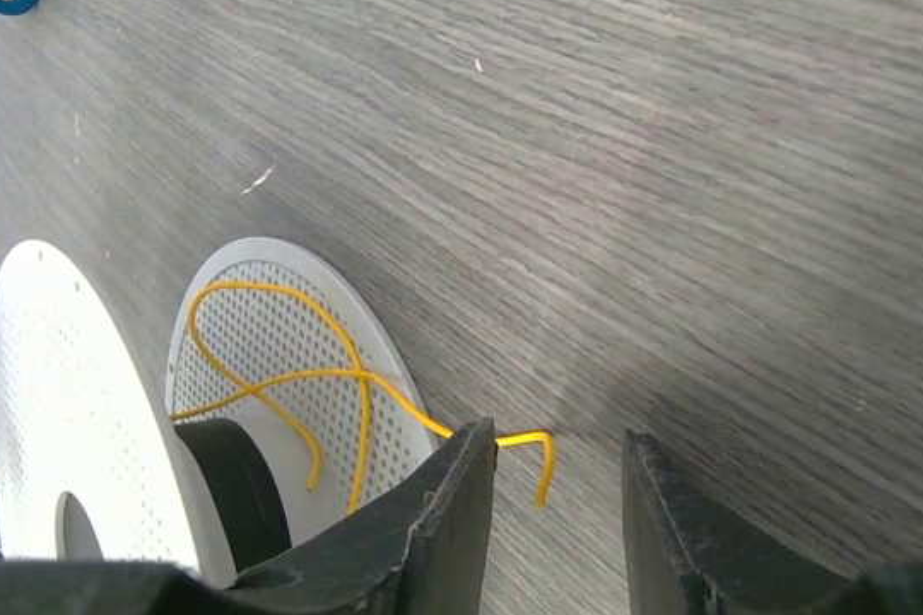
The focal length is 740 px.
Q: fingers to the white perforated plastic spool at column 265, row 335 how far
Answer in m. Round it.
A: ~0.15 m
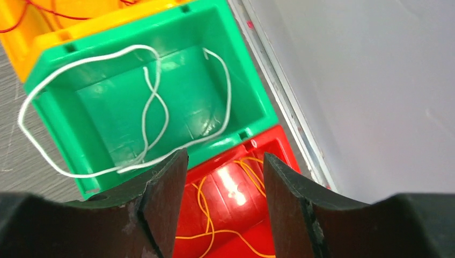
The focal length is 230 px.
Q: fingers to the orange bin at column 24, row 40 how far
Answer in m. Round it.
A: ~0.19 m
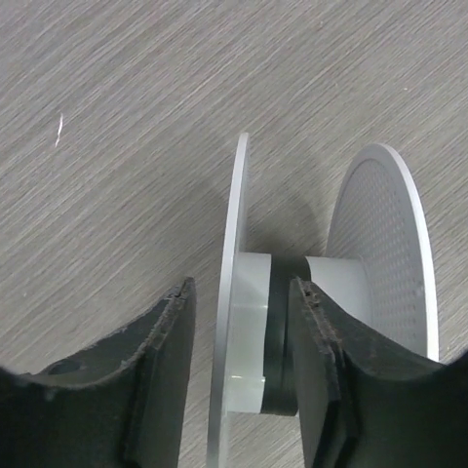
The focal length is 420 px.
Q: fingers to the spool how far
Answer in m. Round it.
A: ~0.06 m
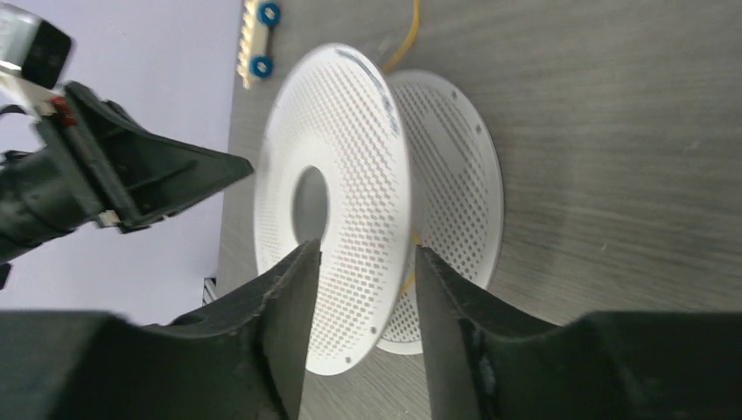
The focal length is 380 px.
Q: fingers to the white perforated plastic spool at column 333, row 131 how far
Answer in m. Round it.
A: ~0.09 m
